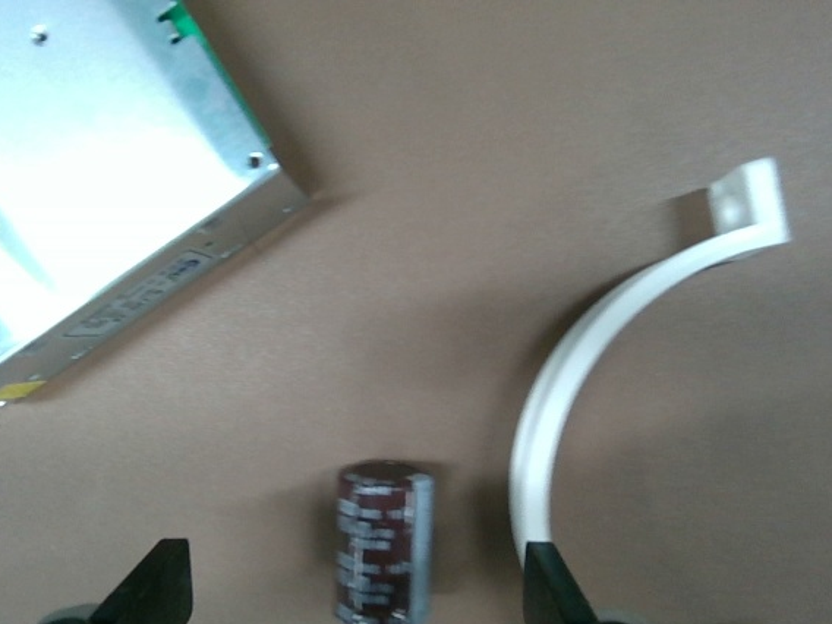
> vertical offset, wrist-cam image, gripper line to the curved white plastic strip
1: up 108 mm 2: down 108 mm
1
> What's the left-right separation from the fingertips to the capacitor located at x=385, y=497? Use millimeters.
Right 8 mm.
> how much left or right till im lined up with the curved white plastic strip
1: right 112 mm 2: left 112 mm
1
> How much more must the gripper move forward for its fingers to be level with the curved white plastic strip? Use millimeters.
7 mm.
